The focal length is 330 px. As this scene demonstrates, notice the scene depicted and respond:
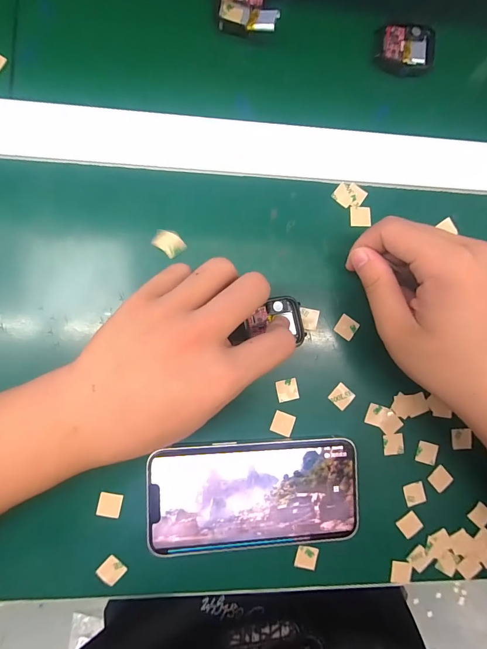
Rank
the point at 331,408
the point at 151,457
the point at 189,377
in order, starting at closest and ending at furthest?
the point at 189,377
the point at 151,457
the point at 331,408

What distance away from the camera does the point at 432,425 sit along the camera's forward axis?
0.250 meters

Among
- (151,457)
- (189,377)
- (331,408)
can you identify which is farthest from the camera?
(331,408)

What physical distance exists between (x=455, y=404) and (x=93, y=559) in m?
0.256

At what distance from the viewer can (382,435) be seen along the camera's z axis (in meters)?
0.246

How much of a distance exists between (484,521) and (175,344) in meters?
0.273

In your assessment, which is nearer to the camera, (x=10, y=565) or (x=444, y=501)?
(x=10, y=565)

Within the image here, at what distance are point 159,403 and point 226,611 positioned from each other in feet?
0.639

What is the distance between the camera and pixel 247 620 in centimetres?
24.2

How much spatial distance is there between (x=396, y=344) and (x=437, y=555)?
177 mm

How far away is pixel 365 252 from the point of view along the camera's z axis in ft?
0.694

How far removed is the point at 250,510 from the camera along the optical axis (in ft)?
0.741

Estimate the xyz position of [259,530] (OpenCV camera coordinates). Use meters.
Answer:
(0.011, 0.141, 0.226)

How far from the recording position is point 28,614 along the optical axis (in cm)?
94.9

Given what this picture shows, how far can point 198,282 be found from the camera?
0.603 ft

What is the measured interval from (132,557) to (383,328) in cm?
22.7

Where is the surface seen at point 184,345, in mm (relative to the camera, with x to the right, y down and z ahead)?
(-30, 11, 164)

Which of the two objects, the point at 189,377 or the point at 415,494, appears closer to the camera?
the point at 189,377

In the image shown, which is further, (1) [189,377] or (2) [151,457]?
(2) [151,457]

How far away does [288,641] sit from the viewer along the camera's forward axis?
0.746 ft

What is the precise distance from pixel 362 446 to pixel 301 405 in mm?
55

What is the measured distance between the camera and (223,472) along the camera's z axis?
22.5 centimetres

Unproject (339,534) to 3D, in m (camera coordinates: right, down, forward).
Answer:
(0.068, 0.149, 0.234)
